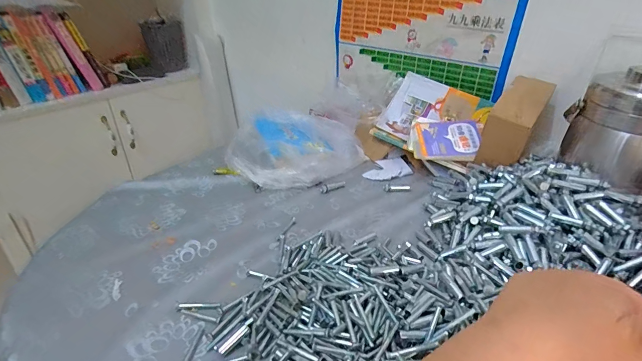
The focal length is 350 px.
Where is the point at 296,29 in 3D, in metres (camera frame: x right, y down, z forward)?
(-0.081, -0.493, 1.153)

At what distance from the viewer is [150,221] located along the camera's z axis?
60.0 centimetres

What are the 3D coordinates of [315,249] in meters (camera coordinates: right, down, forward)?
(-0.008, 0.102, 0.524)

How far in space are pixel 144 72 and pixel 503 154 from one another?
130.5cm

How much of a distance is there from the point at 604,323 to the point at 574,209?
14.84 inches

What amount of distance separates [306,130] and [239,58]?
0.628 m

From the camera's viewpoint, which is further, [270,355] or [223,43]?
[223,43]

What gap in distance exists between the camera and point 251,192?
0.680 metres

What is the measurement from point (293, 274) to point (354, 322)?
116 mm

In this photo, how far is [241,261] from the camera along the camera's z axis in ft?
1.723

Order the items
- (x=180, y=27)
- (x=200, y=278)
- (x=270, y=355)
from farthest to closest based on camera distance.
(x=180, y=27), (x=200, y=278), (x=270, y=355)

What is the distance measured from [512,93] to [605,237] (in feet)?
0.962

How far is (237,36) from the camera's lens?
1.305 meters

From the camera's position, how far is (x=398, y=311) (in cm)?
42.4

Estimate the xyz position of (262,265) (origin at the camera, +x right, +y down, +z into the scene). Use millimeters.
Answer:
(-85, 124, 512)

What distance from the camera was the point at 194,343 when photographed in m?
0.405

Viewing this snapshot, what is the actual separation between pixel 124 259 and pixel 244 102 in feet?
2.996

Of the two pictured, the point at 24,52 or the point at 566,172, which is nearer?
the point at 566,172

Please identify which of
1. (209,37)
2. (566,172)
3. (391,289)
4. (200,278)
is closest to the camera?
(391,289)

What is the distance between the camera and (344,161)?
0.744 metres

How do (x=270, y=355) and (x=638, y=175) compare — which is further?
(x=638, y=175)

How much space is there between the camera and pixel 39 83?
3.636ft

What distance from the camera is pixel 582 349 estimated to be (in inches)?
7.54
